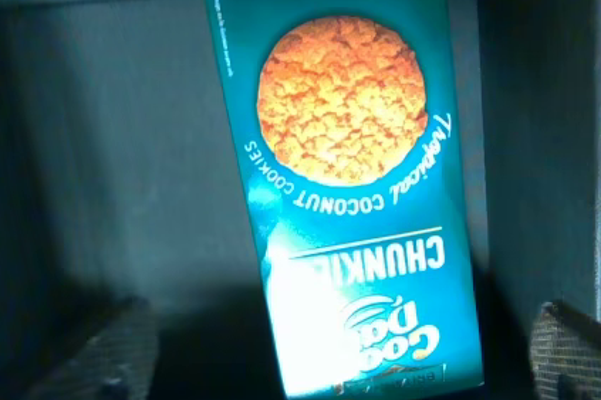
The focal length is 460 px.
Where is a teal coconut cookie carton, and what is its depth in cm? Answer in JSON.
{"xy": [331, 40], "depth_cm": 14.8}
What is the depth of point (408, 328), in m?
0.168
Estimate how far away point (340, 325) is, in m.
0.164
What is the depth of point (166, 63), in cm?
18.5
